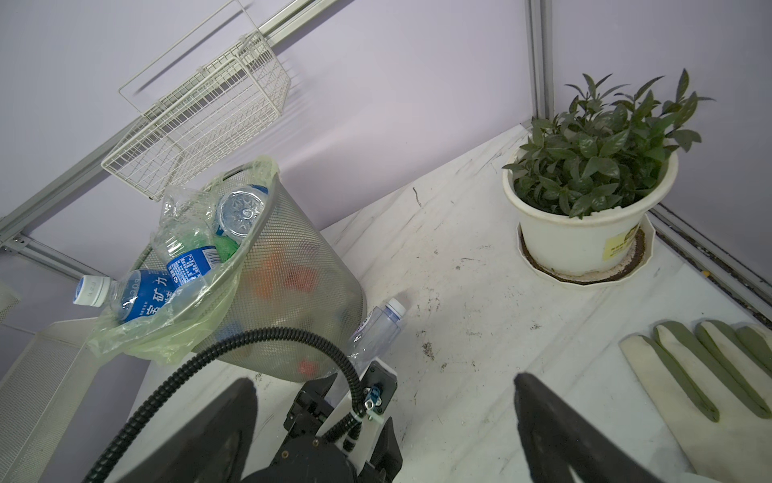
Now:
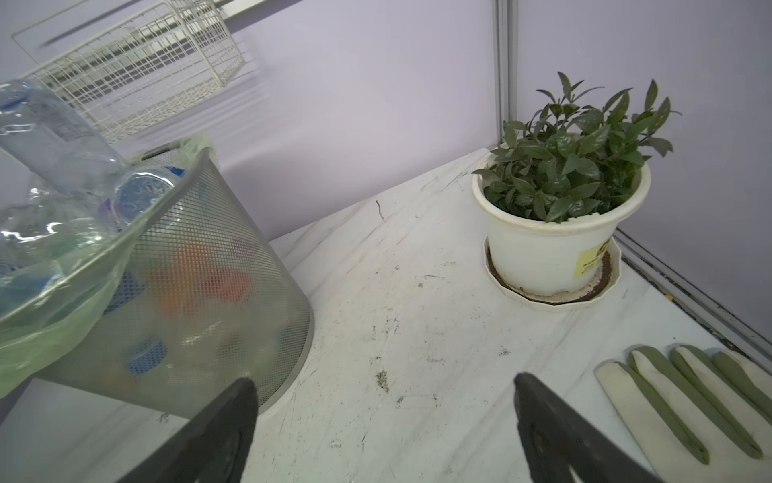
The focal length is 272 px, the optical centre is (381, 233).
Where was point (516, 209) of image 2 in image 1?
[545, 202]
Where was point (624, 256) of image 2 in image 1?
[660, 233]
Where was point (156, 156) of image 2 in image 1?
[233, 176]
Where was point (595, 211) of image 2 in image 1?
[617, 205]
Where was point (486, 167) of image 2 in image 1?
[516, 161]
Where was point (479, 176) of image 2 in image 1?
[509, 171]
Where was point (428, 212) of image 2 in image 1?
[463, 197]
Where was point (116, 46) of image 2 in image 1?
[191, 85]
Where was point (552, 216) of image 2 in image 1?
[575, 212]
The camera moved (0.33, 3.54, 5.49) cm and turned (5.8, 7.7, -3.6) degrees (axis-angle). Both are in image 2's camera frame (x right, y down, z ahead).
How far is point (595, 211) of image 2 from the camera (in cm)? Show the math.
Same point in image 1: (617, 205)
Lens distortion: small
Corrected for the turn = (617, 205) rotated by (-5.8, -7.7, 3.6) degrees = (559, 246)
Parallax in x = 559 - 595 = -36 px
Pixels from centre = 559 - 381 = 178 px
Depth = (focal length * move right - pixels from centre * move ahead) / parallax = (272 * 0.33 - 178 * 5.49) / (-36) = (89.76 - 977.22) / (-36) = -887.46 / (-36) = 24.7 cm
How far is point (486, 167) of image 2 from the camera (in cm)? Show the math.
Same point in image 1: (516, 161)
Lens distortion: small
Corrected for the turn = (516, 161) rotated by (-5.8, -7.7, 3.6) degrees = (474, 200)
Parallax in y = 200 - 167 = 33 px
Pixels from centre = 200 - 233 = -33 px
Depth = (focal length * move down - pixels from centre * move ahead) / parallax = (272 * 3.54 - (-33) * 5.49) / 33 = (962.88 - (-181.17)) / 33 = 1144.05 / 33 = 34.7 cm
